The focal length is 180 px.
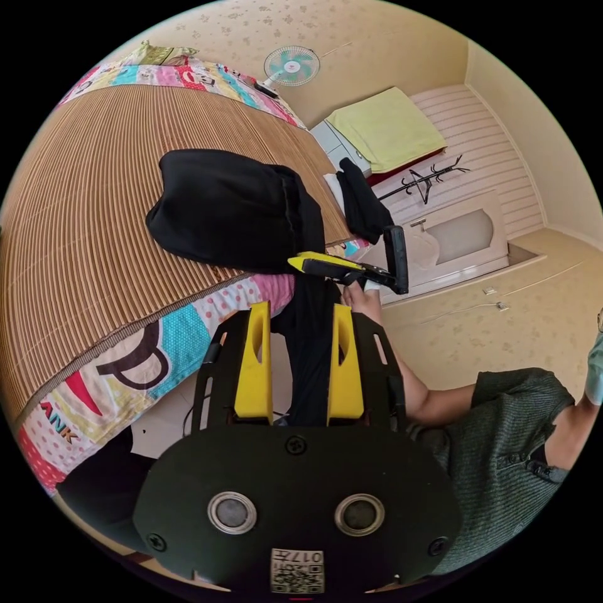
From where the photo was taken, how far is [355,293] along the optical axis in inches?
12.24

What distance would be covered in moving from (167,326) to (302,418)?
369mm

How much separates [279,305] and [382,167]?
7.154 ft

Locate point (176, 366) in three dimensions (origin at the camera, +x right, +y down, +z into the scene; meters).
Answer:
(-0.169, 0.077, 0.194)

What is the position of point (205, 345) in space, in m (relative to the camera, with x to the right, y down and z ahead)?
(-0.144, 0.054, 0.232)

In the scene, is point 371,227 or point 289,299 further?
point 371,227

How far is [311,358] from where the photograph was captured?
44.5 centimetres

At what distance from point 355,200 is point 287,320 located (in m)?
0.69

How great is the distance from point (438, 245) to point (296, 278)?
239.1 cm

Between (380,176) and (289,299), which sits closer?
(289,299)

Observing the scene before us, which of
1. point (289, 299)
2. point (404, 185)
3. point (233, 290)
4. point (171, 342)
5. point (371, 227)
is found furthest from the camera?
point (404, 185)

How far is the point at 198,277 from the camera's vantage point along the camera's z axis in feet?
0.78

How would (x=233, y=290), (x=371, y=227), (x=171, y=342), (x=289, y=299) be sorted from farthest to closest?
(x=371, y=227)
(x=289, y=299)
(x=233, y=290)
(x=171, y=342)

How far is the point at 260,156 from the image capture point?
1.487 ft

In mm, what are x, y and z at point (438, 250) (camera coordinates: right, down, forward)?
(1754, -748, 1864)

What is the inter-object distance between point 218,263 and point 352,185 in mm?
800

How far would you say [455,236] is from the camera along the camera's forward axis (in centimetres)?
164.4

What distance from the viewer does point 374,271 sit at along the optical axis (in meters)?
0.30

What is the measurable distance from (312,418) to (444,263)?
8.304 feet

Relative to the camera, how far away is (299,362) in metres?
0.45

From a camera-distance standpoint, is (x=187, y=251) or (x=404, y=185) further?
(x=404, y=185)

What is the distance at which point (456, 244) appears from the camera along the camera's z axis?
1680 millimetres

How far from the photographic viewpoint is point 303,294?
406mm
